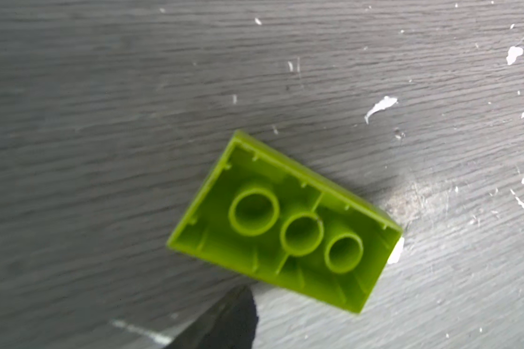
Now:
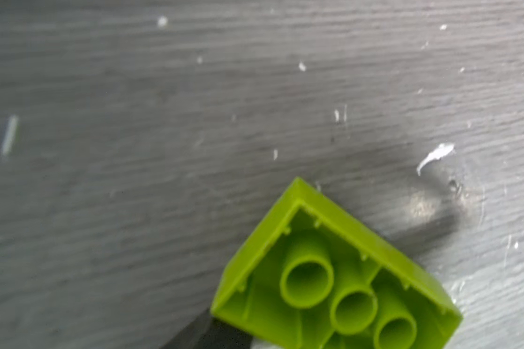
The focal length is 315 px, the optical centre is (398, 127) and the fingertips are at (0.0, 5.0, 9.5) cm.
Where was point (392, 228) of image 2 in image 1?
[344, 171]
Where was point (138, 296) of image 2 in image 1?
[103, 228]
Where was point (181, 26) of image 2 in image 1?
out of view
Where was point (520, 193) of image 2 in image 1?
[458, 142]
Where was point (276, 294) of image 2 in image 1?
[227, 225]
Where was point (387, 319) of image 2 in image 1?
[334, 240]
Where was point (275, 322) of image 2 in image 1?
[232, 251]
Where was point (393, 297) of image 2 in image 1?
[339, 221]
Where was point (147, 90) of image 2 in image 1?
[112, 35]
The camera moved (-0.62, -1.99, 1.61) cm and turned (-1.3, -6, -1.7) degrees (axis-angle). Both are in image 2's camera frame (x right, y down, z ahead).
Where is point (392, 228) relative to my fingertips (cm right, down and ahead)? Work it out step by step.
Match in image 1: (344, 171)
Lens distortion: small
With the camera's turn undone = (344, 171) rotated by (1.3, 6, 1.7) degrees = (376, 162)
Parallax in y = 162 - 228 = -66 px
Pixels from centre = 162 - 127 = 35 px
Depth = (focal length × move down - pixels from centre × move ahead) / parallax = (315 × (-1.99) - 35 × 1.61) / (-66) = (-626.85 - 56.35) / (-66) = -683.2 / (-66) = 10.4 cm
Right of the camera ≈ -0.2 cm
Down from the camera ≈ 3.1 cm
From the fingertips = (right, down, depth) - fingertips = (-0.2, 3.1, 10.4) - (0.0, 5.0, 9.5) = (-0.2, -1.9, 0.9) cm
Would the fingertips close on that exact spot? no
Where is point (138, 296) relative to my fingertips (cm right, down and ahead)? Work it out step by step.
Match in image 1: (103, 228)
Lens distortion: small
With the camera's turn undone = (103, 228) rotated by (1.3, 6, 1.7) degrees = (159, 204)
Parallax in y = 204 - 296 = -92 px
Pixels from centre = 204 - 127 = 77 px
Depth = (focal length × move down - pixels from centre × move ahead) / parallax = (315 × (-1.99) - 77 × 1.61) / (-92) = (-626.85 - 123.97) / (-92) = -750.82 / (-92) = 8.2 cm
Right of the camera ≈ -6.8 cm
Down from the camera ≈ 4.1 cm
From the fingertips = (right, down, depth) - fingertips = (-6.8, 4.1, 8.2) - (0.0, 5.0, 9.5) = (-6.8, -0.9, -1.3) cm
Would the fingertips close on that exact spot? no
